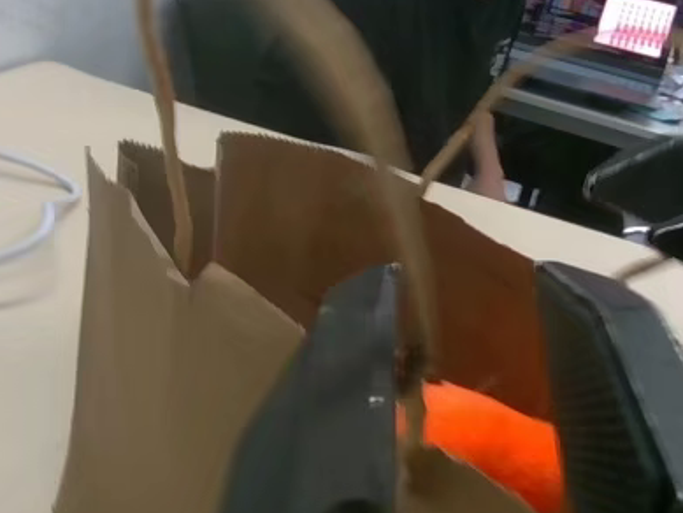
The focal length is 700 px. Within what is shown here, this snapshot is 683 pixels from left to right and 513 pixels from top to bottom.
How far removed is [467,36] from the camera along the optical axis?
922mm

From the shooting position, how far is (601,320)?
0.075 m

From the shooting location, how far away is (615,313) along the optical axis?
0.248 feet

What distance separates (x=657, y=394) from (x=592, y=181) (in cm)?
15.6

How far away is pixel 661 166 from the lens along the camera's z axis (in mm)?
209

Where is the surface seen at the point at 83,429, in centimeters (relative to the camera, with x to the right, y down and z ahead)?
(-8.8, 5.9, 24.5)

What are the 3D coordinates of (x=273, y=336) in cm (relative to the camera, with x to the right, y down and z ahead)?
(-1.3, 1.6, 14.0)

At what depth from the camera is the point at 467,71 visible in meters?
0.937

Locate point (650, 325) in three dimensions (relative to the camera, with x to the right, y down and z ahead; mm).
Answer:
(34, 8, 74)

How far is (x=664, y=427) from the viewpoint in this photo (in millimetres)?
61

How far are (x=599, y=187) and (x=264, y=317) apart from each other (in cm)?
12.0

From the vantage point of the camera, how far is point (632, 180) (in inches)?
8.22

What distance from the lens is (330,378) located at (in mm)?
70

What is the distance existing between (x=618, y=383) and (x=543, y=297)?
0.090ft

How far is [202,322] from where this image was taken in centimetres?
16.2
